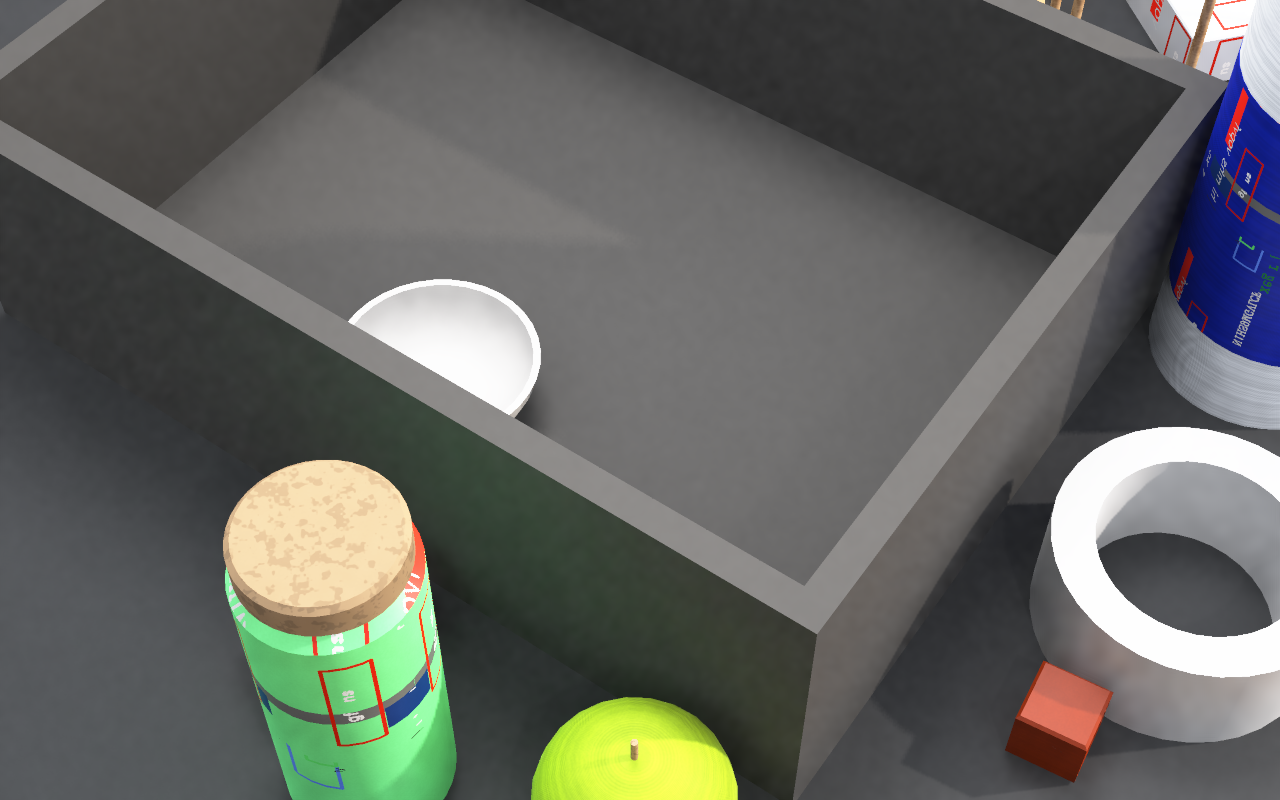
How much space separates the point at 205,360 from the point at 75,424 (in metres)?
0.09

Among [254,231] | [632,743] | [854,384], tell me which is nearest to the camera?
[632,743]

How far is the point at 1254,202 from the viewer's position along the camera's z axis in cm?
70.1

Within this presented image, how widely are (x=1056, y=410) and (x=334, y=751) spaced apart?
317mm

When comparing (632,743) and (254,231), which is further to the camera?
(254,231)

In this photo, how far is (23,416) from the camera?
786 mm

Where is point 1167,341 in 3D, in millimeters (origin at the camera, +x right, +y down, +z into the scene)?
(218, -24, 789)

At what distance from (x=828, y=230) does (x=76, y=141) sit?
0.32 m

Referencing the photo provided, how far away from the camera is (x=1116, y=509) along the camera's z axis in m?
0.73

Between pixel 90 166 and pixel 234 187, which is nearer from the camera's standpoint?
pixel 90 166

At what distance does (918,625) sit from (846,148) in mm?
251

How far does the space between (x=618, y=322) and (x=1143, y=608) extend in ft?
0.81

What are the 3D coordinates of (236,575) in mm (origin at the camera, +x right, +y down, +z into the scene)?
(-118, 51, 558)

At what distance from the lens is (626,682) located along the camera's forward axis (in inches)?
27.26

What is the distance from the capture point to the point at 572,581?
0.66 meters

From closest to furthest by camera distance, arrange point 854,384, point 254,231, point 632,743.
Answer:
point 632,743
point 854,384
point 254,231

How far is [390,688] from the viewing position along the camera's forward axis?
59.2 cm

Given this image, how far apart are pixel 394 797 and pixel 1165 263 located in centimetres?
39.6

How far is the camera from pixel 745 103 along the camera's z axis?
2.929 ft

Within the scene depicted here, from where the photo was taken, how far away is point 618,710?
0.64 metres

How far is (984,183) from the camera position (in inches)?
32.81

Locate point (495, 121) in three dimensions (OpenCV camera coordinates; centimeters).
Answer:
(-6.7, -13.0, 88.8)
